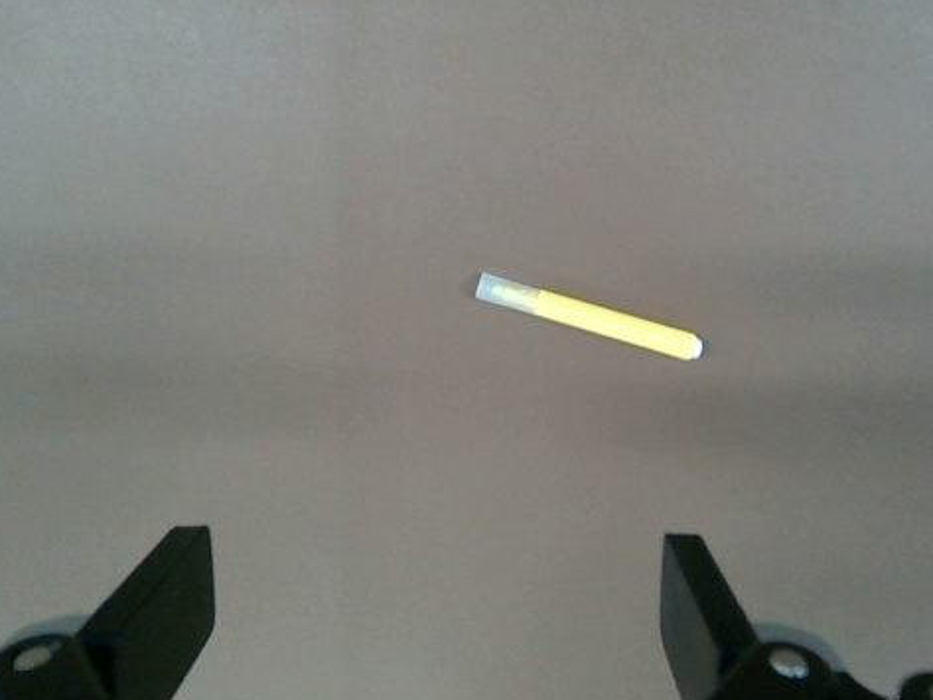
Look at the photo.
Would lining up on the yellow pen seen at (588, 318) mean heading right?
Yes
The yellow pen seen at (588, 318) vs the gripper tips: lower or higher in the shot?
Higher.
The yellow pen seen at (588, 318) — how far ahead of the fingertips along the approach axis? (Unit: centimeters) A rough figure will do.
27 cm forward.
